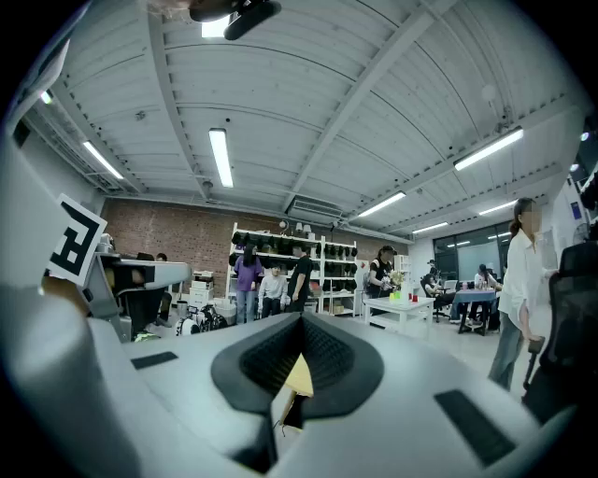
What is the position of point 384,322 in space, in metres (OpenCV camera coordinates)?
(0.928, 0.889, 1.333)

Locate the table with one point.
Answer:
(299, 378)

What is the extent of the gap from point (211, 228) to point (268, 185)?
5.824 ft

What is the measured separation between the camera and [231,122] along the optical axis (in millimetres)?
1428

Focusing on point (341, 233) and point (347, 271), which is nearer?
point (347, 271)

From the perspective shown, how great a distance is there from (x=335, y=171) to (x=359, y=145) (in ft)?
2.247

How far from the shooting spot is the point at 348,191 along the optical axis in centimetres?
300.9

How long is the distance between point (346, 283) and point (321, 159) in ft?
9.334

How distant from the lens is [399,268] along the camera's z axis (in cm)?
478.1

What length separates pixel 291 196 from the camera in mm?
3002

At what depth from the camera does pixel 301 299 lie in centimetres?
204.7

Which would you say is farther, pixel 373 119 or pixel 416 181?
pixel 416 181

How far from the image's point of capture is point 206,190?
2.962 meters

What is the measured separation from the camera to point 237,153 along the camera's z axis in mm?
2001

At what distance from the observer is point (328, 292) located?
3.209 metres

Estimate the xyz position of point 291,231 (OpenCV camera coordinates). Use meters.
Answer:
(-0.234, -0.273, 3.287)

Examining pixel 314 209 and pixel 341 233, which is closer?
pixel 314 209

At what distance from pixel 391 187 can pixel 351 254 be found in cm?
186.7
